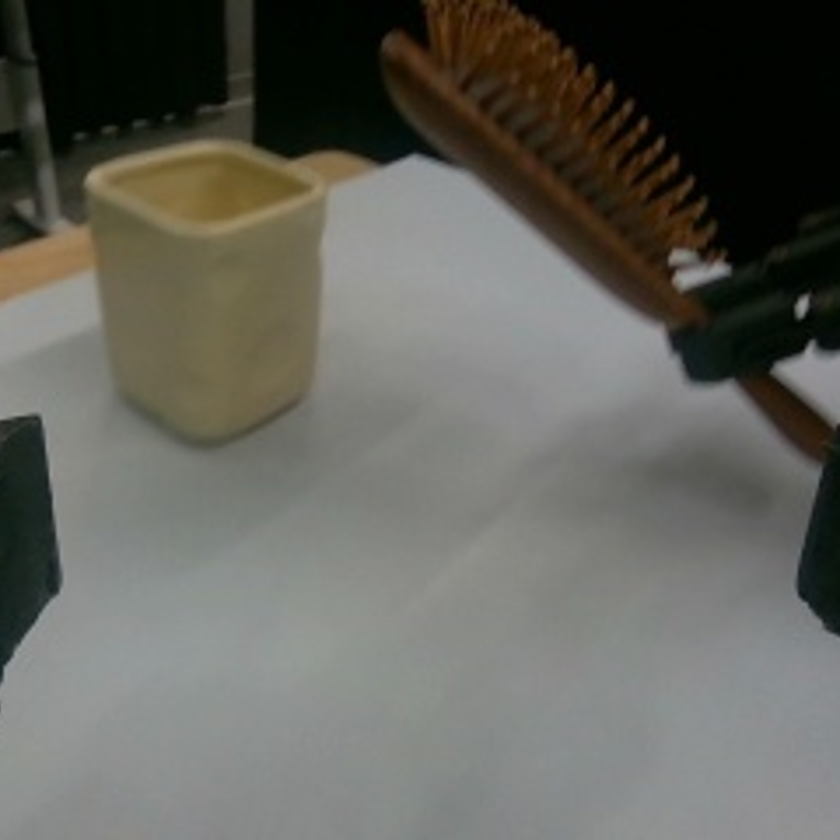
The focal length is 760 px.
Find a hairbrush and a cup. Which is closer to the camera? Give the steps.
Hairbrush: pixel (519, 113), depth ≈ 22.8 cm
Cup: pixel (239, 379), depth ≈ 33.4 cm
Compare the depths: 22.8 < 33.4
Closer: hairbrush
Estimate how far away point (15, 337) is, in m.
0.412
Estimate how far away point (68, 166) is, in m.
2.184
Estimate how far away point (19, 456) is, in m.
0.083
